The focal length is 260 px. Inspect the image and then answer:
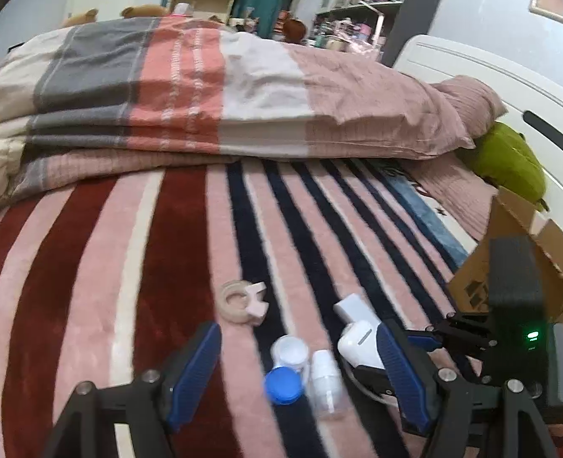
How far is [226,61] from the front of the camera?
1.292 feet

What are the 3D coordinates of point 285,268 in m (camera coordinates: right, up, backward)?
(0.004, -0.043, -0.281)

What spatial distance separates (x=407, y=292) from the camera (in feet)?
0.956

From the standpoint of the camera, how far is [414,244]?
0.383 metres

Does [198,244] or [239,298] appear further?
[198,244]

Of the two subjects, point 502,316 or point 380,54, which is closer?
point 502,316

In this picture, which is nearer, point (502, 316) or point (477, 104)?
point (502, 316)

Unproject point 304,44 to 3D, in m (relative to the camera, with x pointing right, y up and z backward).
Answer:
(0.155, 1.517, -1.713)

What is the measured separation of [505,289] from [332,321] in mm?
178

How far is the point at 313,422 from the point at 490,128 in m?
0.879

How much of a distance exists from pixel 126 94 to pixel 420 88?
0.631 metres

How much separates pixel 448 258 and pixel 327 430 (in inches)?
14.06

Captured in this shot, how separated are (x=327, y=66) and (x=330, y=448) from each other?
650 mm

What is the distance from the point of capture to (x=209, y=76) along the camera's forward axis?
0.381 m

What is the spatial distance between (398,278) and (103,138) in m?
0.474

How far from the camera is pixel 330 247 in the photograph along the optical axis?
1.075 ft

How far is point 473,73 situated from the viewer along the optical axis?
73.7 cm

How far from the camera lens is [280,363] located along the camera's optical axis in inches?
7.26

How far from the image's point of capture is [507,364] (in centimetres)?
8.0

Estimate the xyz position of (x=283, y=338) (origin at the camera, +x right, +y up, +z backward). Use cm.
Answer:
(0.1, -9.1, -20.1)

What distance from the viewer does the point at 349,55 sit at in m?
0.538

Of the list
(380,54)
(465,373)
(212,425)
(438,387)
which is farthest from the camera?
(380,54)

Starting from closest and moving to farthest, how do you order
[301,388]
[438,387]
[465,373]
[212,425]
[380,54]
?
[438,387]
[212,425]
[301,388]
[465,373]
[380,54]
